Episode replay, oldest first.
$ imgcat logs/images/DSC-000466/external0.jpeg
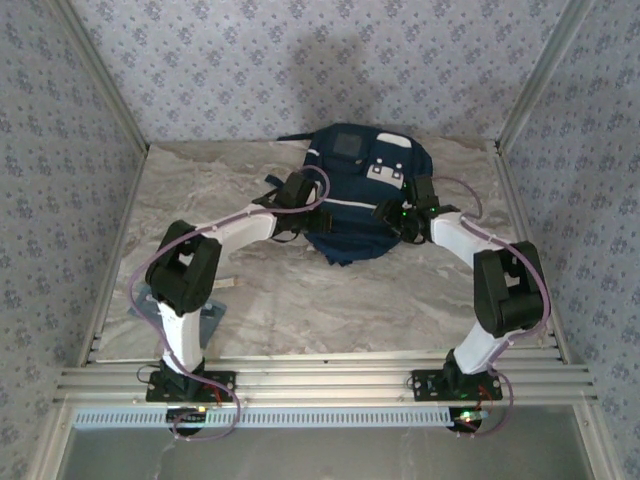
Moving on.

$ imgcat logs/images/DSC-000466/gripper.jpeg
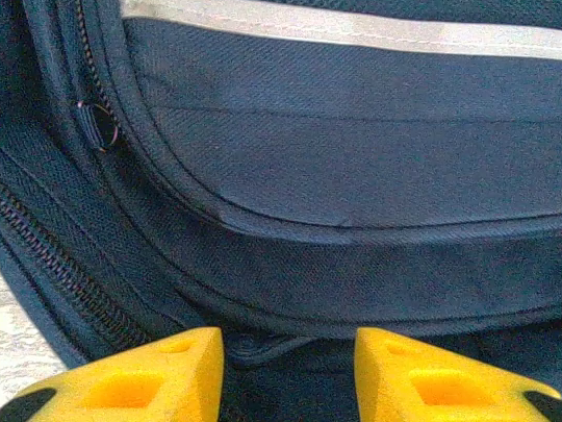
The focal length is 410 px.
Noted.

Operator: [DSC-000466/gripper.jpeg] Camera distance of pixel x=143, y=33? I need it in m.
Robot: Around 0.102 m.
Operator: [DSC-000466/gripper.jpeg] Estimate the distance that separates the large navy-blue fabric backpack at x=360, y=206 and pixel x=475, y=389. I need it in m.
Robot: About 0.061 m, straight-line.
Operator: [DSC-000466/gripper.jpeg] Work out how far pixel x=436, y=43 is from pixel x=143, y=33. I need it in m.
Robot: Looks like 0.083 m.
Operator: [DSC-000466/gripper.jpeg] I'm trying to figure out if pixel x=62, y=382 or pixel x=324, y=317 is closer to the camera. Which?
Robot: Pixel x=62, y=382 is in front.
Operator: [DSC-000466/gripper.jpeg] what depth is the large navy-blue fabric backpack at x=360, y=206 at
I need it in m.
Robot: It's about 0.120 m away.
